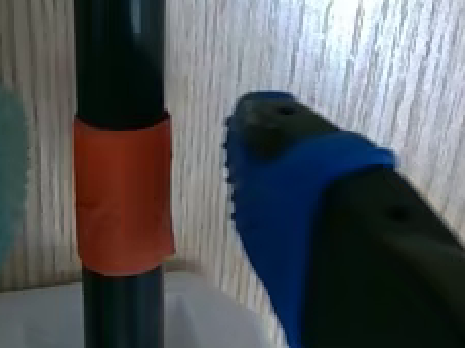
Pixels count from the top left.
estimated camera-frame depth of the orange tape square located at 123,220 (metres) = 0.094
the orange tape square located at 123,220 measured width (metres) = 0.011
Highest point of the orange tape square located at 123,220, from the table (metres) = 0.039
